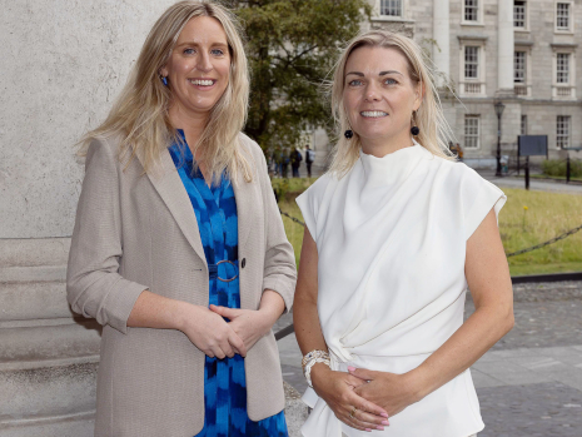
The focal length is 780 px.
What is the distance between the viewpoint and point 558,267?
11.8m

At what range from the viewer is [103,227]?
2.09 meters

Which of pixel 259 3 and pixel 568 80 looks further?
pixel 568 80

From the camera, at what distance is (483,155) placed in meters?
45.4

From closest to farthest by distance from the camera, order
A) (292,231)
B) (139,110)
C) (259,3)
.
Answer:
(139,110), (292,231), (259,3)

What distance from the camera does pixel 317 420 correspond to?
6.90 feet

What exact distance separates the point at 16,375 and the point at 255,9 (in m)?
16.9

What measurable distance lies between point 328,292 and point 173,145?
2.09ft

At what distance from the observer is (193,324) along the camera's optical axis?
80.4 inches

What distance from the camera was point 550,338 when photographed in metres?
7.48

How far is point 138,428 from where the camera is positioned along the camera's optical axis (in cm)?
212

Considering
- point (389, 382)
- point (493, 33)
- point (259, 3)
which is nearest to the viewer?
point (389, 382)

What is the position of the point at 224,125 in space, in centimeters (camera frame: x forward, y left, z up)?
(233, 20, 28)

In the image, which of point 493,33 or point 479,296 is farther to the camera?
point 493,33

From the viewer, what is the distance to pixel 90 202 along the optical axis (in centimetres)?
211

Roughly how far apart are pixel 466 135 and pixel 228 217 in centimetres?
4518

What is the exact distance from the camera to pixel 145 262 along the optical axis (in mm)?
2161

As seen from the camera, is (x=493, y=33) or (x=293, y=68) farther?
(x=493, y=33)

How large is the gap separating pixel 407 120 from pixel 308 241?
45 cm

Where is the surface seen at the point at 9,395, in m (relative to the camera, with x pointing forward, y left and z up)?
(2.71, 0.98, -0.62)

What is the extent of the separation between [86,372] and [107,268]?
2.86ft

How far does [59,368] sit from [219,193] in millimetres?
1002

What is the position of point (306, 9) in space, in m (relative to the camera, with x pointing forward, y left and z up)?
(18.97, -0.37, 5.11)
